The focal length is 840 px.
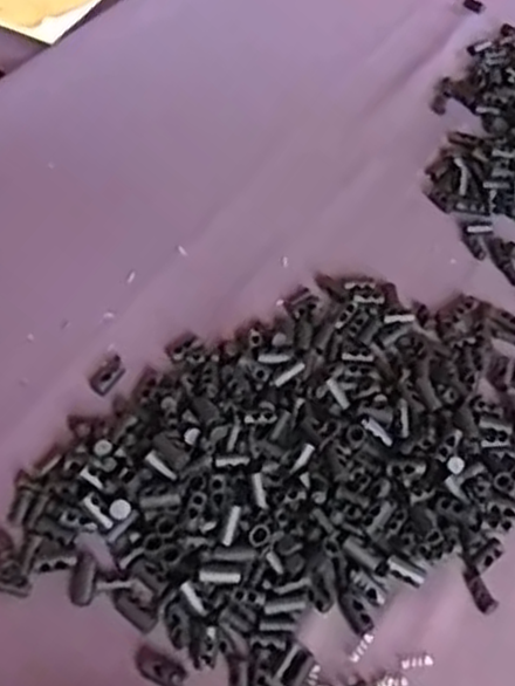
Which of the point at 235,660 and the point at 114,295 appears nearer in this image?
the point at 235,660

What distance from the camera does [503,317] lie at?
0.481 meters

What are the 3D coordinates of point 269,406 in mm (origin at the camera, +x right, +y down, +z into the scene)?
(7, 31, 438)

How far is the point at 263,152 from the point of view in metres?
0.574

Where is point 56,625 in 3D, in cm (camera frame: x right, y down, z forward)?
(-8.4, 11.9, 38.8)

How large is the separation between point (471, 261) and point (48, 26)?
1.284 feet

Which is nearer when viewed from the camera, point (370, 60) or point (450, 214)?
point (450, 214)

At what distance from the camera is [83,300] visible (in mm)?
491

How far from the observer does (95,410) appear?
17.80 inches

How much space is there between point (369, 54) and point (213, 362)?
32.2cm

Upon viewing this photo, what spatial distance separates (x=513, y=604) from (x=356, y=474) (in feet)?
0.303

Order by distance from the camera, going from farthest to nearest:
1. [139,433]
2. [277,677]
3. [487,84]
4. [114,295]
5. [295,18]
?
[295,18], [487,84], [114,295], [139,433], [277,677]

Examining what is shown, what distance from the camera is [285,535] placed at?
396 millimetres

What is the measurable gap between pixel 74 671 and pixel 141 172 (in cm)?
30.1

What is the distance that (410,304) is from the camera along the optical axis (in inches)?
19.10

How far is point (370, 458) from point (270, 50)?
0.360 meters

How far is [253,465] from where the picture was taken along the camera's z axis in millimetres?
417

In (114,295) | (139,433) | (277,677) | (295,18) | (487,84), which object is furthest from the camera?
(295,18)

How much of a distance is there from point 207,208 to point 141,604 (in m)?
0.249

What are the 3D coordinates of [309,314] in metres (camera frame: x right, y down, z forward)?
(0.030, -0.017, 0.478)

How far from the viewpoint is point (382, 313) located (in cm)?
48.0

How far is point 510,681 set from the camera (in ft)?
1.217

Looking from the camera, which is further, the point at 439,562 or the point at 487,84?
the point at 487,84
